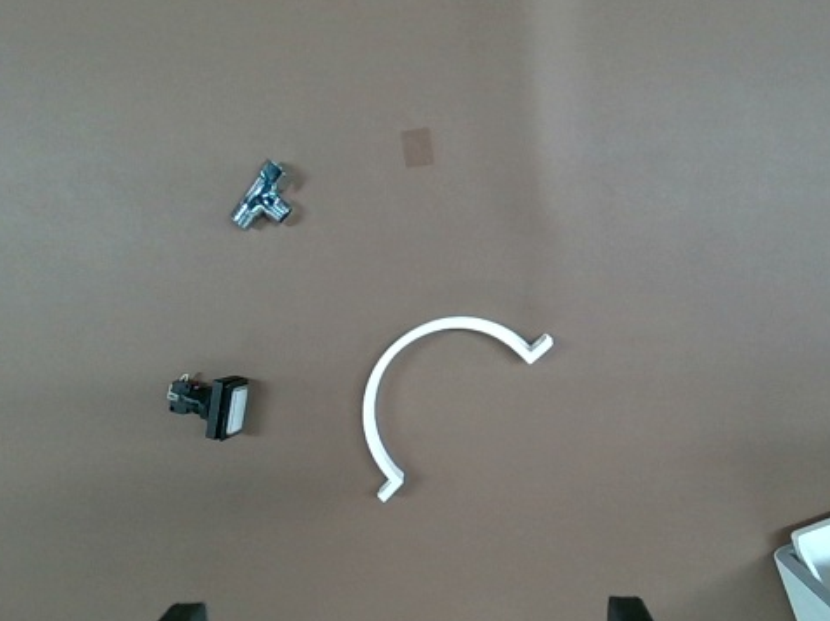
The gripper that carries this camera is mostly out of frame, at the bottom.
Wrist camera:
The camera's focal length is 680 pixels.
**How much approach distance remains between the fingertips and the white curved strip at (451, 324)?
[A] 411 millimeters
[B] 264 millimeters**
A

